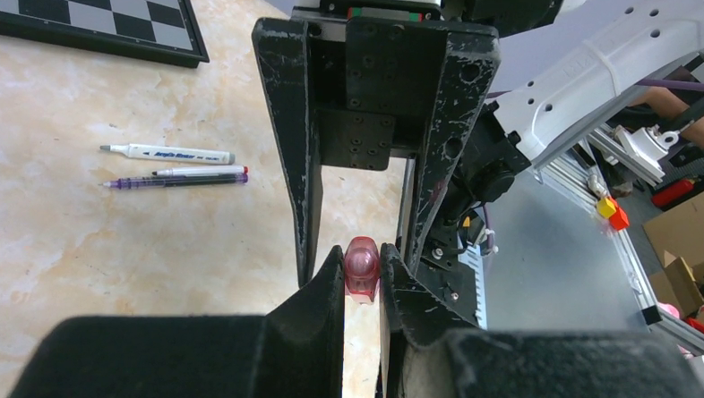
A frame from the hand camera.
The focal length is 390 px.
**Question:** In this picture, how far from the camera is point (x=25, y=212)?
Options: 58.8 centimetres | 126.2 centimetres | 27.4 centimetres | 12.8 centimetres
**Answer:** 27.4 centimetres

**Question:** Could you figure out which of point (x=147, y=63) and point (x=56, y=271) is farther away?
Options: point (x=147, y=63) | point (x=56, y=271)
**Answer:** point (x=147, y=63)

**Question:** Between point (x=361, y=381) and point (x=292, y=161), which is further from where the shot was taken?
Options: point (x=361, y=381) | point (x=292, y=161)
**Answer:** point (x=361, y=381)

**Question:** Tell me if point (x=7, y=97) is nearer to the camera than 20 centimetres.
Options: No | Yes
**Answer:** No

